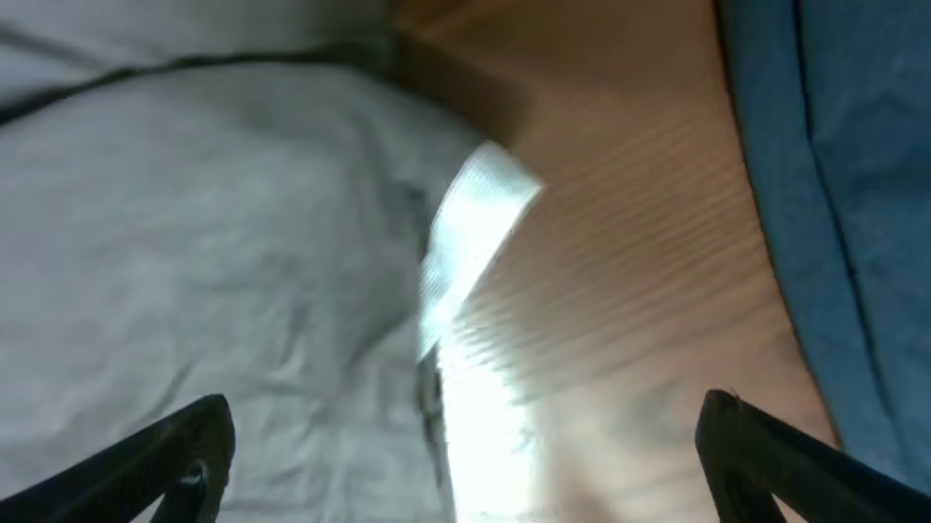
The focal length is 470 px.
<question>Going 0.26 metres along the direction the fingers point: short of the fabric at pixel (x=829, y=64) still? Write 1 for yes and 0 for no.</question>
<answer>0</answer>
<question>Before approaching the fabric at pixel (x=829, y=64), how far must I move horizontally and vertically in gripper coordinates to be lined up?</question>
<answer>right: 136 millimetres / up: 65 millimetres</answer>
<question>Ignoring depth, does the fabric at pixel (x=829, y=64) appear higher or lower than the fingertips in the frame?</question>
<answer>higher</answer>
